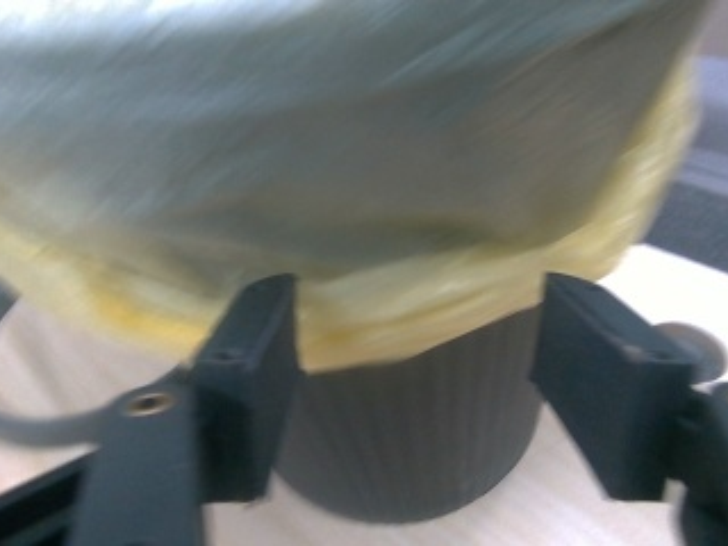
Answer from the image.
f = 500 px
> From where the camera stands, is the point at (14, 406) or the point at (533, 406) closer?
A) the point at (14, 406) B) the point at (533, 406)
B)
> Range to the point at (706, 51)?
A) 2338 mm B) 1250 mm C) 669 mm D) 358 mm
B)
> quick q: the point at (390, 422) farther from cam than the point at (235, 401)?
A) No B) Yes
B)
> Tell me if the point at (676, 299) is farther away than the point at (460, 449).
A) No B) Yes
B)
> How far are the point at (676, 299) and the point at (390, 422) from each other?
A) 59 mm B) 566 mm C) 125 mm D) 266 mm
D)
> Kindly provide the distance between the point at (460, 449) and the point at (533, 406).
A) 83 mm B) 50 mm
B)
